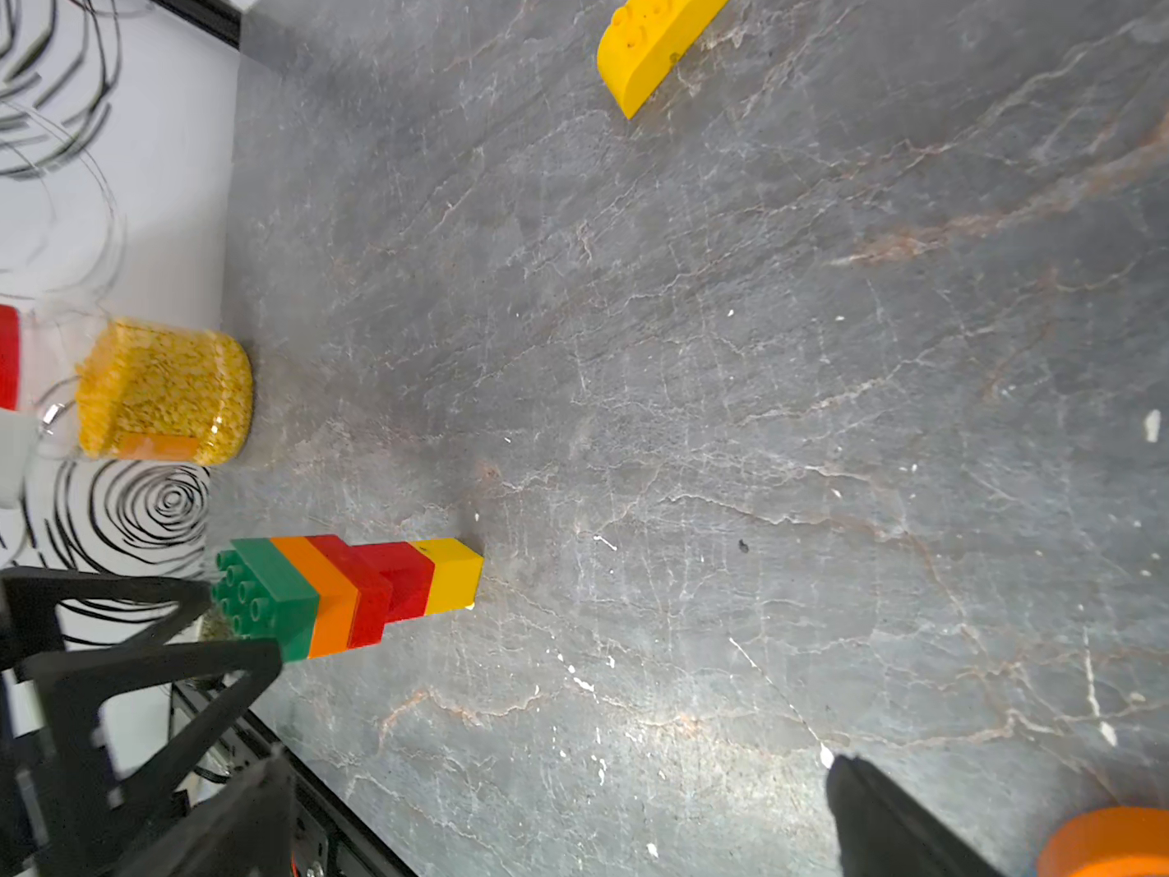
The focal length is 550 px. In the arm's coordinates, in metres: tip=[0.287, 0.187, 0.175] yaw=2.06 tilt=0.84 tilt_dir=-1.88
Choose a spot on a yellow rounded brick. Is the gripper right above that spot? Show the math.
Yellow rounded brick: pixel (656, 43)
Going straight down, the gripper lands at: (818, 644)
Offset right in the image ~ -0.054 m
Offset up in the image ~ 0.255 m
Image right, in the arm's axes = (cos(yaw), sin(yaw)) = (cos(2.06), sin(2.06)) = (-0.470, 0.883)
Image up, in the arm's axes = (-sin(yaw), cos(yaw)) = (-0.883, -0.470)
Move = offset right * image right + offset up * image up = -0.054 * (-0.470, 0.883) + 0.255 * (-0.883, -0.470) = (-0.200, -0.168) m
Goal = tip + move = (0.287, 0.187) + (-0.200, -0.168) = (0.087, 0.019) m
Distance to move = sqrt((-0.200)**2 + (-0.168)**2) = 0.261 m
Lined up (within 0.02 m)? 0.261 >= 0.02, so no
